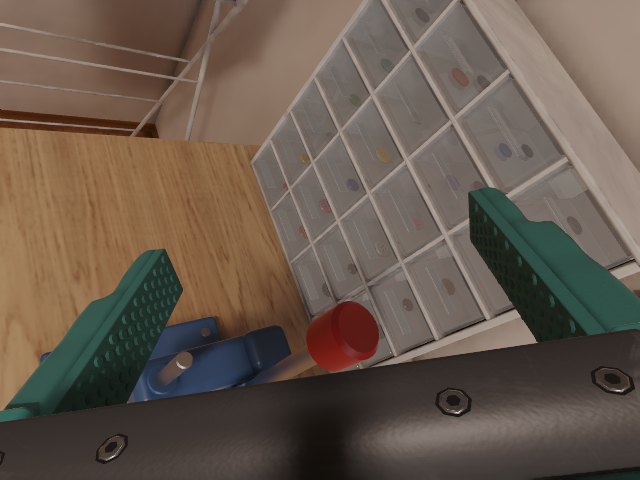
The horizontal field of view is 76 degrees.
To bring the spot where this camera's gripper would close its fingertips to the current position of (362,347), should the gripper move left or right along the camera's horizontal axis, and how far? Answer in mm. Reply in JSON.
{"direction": "right", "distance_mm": 23}

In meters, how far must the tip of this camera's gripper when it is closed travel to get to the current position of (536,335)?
0.08

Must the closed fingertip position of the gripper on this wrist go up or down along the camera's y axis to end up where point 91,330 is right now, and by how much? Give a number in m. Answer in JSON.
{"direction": "down", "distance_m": 0.024}

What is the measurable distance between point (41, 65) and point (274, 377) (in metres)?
1.33

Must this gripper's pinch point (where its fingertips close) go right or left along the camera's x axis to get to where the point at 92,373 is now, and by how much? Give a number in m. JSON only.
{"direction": "left", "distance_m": 0.056}

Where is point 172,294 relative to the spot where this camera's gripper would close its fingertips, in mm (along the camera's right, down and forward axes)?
(-53, 19, 0)

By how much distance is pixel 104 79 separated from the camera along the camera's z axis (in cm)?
131.7

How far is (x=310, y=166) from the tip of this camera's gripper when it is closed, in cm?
45.9

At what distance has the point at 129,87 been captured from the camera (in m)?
1.38

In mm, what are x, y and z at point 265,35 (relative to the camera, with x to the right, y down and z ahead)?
(-129, -483, 970)

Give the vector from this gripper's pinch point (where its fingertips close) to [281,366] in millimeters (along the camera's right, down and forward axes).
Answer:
(-25, 86, 131)

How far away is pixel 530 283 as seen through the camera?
102 mm

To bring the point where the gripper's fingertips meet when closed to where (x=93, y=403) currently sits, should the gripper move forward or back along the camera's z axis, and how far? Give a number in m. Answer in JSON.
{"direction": "back", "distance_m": 0.051}

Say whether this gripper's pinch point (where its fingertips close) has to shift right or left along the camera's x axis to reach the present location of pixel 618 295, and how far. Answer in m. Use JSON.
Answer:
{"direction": "right", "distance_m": 0.063}

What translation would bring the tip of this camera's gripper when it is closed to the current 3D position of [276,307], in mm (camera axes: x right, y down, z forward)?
(-63, 99, 458)

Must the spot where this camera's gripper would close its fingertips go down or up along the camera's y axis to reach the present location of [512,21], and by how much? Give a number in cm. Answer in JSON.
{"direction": "up", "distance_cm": 23.7}

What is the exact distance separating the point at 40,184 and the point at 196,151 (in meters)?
0.23

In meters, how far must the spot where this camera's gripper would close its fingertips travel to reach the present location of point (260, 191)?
0.57

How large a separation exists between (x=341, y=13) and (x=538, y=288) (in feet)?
2.65

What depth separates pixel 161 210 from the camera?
58.2 centimetres
